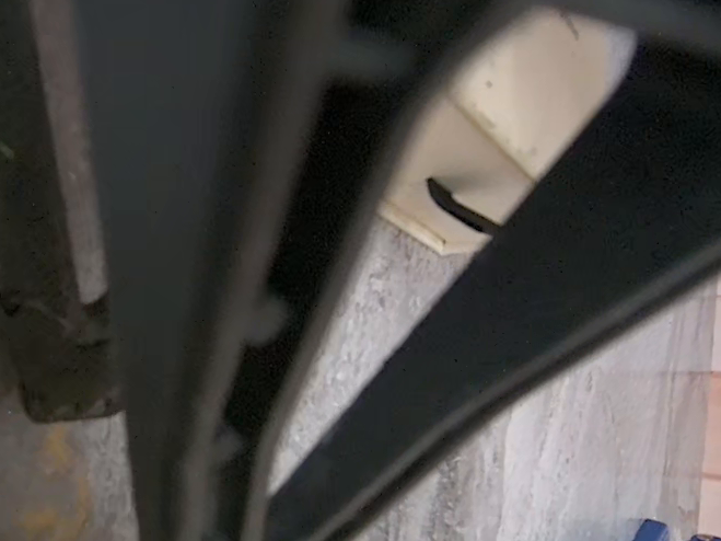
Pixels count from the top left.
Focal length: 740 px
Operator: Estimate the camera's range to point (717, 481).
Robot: 21.2 inches.
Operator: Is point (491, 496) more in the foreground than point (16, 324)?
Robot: No.
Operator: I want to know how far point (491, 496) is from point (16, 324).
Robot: 6.9 inches.
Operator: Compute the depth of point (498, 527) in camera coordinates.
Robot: 9.4 inches.
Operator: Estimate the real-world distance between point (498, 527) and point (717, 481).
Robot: 13.9 inches.
